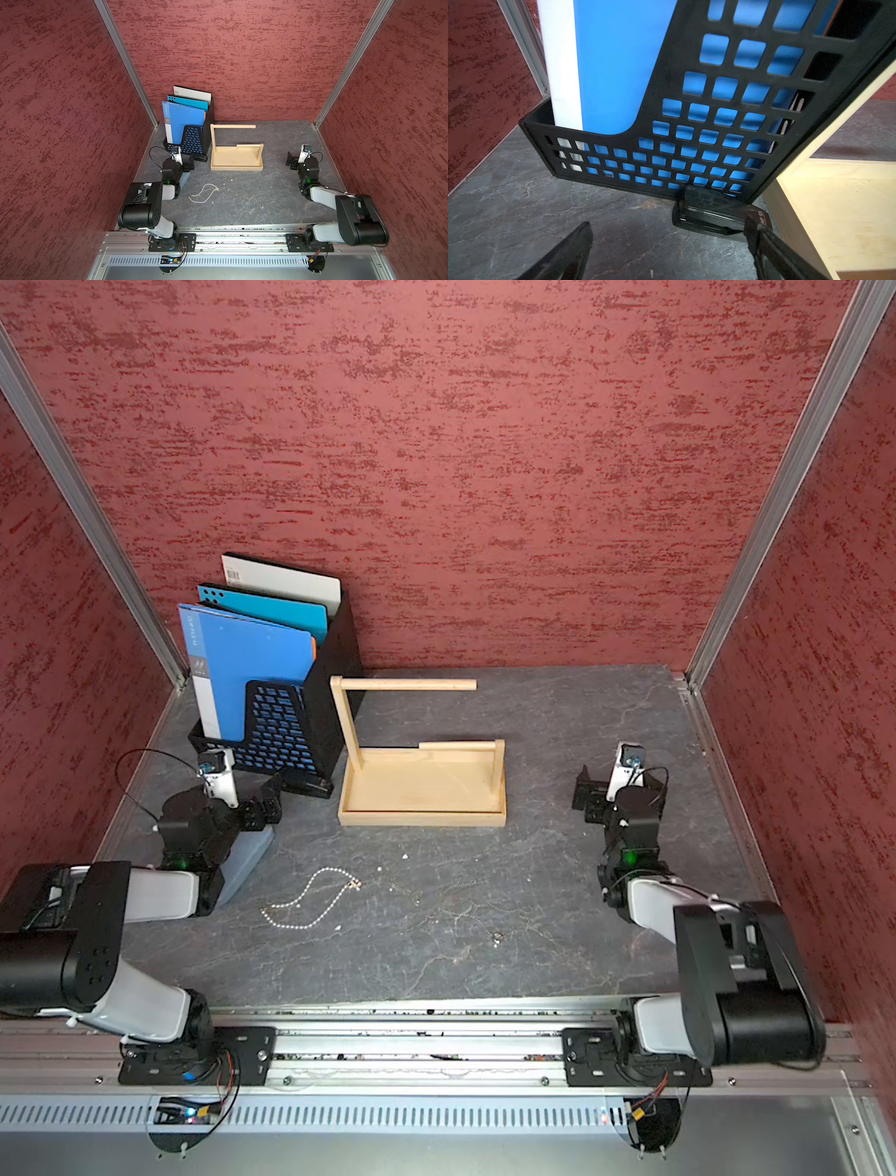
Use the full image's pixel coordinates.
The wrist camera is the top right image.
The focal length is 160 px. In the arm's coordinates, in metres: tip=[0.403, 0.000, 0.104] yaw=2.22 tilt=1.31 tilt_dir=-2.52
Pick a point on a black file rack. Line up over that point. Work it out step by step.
Black file rack: pixel (690, 145)
Spot straight below the gripper: (661, 267)
Error right in the picture ≈ 0.018 m
Error up in the picture ≈ 0.065 m
Picture right, in the arm's axes = (cos(yaw), sin(yaw)) = (cos(2.22), sin(2.22)) = (-0.605, 0.797)
Picture up, in the arm's axes = (-sin(yaw), cos(yaw)) = (-0.797, -0.605)
Move = error right × picture right + error up × picture up = 0.018 × (-0.605, 0.797) + 0.065 × (-0.797, -0.605) = (-0.063, -0.025) m
New position = tip + move = (0.403, 0.000) + (-0.063, -0.025) = (0.340, -0.025) m
Distance to move = √((-0.063)² + (-0.025)²) = 0.068 m
Lined up before the move (within 0.02 m)? 0.068 ≥ 0.02, so no
